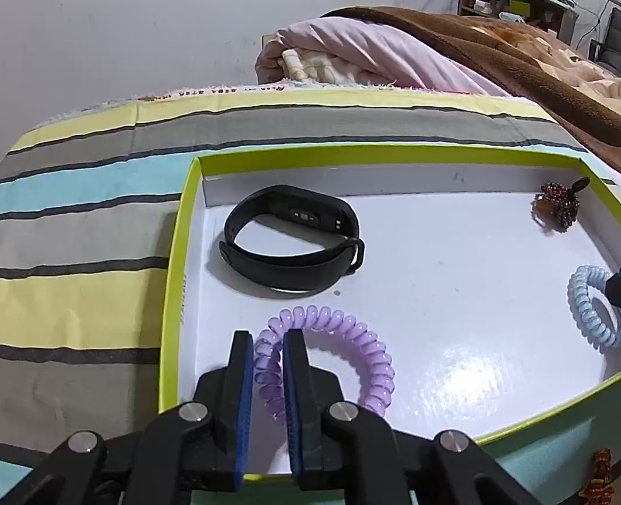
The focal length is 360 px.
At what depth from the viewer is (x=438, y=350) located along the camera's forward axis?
14.3 centimetres

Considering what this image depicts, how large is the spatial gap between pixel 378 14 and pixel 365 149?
19.83 inches

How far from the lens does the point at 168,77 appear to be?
1026 millimetres

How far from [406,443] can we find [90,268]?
0.546ft

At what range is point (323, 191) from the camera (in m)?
0.200

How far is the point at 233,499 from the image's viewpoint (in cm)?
10.1

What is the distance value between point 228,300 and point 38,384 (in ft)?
0.315

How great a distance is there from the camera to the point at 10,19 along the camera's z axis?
1.839 ft

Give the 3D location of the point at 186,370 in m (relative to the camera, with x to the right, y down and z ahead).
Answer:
(-0.043, 0.042, 0.118)

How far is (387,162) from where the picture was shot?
0.198 meters

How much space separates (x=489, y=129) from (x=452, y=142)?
2.34 inches

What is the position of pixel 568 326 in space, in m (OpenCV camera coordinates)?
(0.139, 0.039, 0.154)

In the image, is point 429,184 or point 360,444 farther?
point 429,184

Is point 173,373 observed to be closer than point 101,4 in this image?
Yes

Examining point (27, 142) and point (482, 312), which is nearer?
point (482, 312)

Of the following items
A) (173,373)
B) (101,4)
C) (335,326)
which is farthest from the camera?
(101,4)

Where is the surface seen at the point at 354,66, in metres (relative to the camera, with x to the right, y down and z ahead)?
(0.077, -0.293, 0.517)

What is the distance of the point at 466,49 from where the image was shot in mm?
497

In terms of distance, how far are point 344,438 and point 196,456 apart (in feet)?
0.108

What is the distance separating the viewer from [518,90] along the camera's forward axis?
0.491 meters

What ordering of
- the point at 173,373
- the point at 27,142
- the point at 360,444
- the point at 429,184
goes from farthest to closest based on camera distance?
the point at 27,142
the point at 429,184
the point at 173,373
the point at 360,444

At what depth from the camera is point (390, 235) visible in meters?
0.187

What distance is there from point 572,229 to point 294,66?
49.4 centimetres
